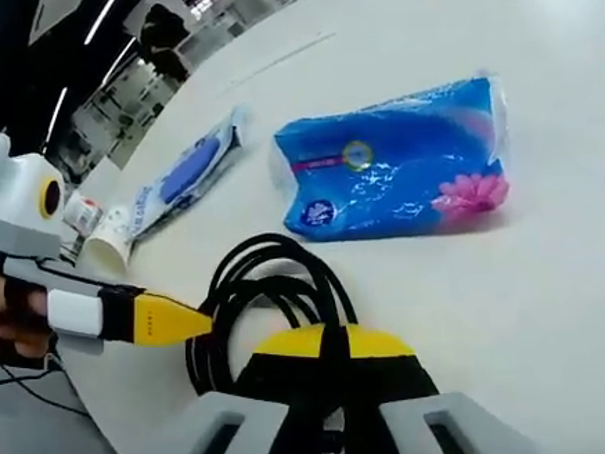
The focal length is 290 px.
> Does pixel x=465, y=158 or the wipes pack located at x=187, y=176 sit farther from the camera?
The wipes pack located at x=187, y=176
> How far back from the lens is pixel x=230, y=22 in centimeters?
269.2 cm
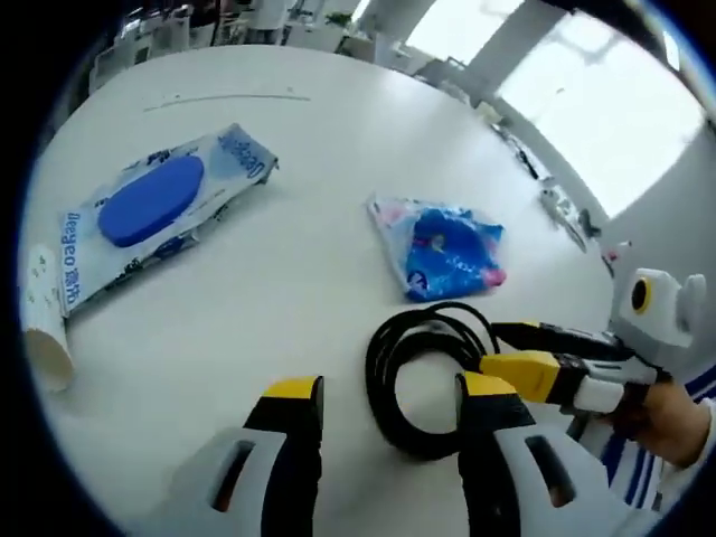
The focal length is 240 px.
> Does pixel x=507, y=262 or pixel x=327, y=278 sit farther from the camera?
Pixel x=507, y=262
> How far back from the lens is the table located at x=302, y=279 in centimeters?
15.1 cm
